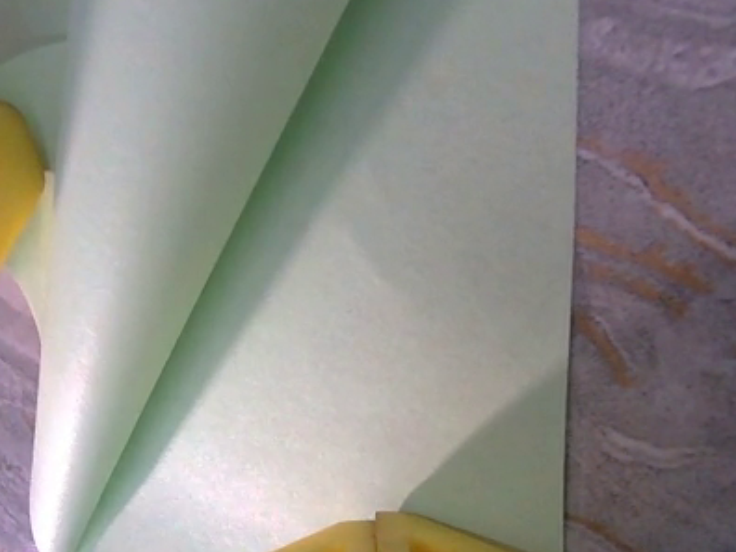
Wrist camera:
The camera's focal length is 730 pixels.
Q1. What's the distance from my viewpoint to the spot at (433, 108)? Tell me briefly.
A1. Looking through the camera, the spot at (433, 108) is about 7.3 cm away.

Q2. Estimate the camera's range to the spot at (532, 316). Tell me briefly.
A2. The spot at (532, 316) has a depth from the camera of 7.3 cm.

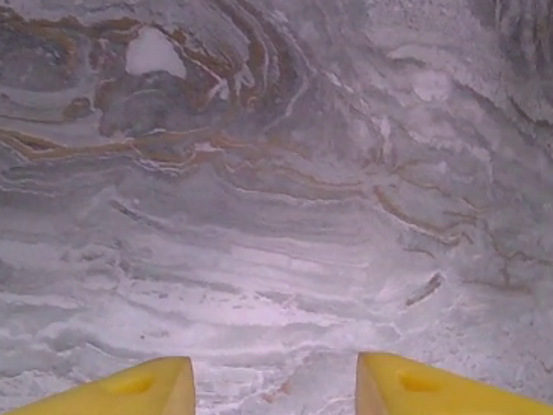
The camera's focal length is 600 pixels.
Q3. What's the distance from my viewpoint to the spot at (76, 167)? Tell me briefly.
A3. Looking through the camera, the spot at (76, 167) is about 18.7 cm away.

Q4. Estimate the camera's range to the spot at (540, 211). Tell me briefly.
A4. The spot at (540, 211) has a depth from the camera of 30.4 cm.

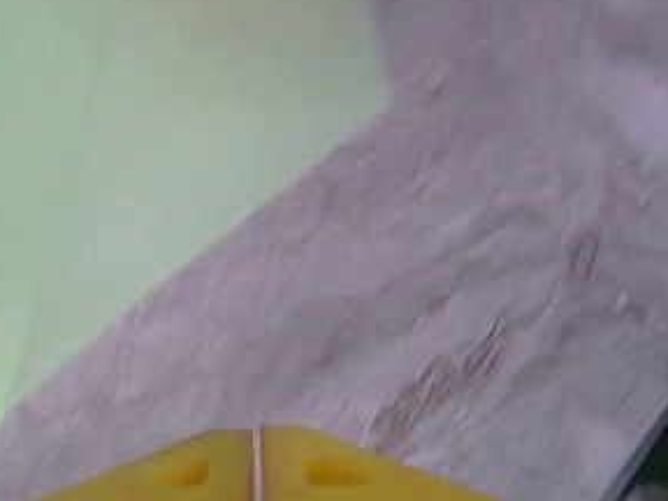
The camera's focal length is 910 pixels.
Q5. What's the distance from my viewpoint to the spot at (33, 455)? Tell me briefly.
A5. Looking through the camera, the spot at (33, 455) is about 13.3 cm away.

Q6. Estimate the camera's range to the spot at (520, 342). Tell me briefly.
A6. The spot at (520, 342) has a depth from the camera of 24.0 cm.

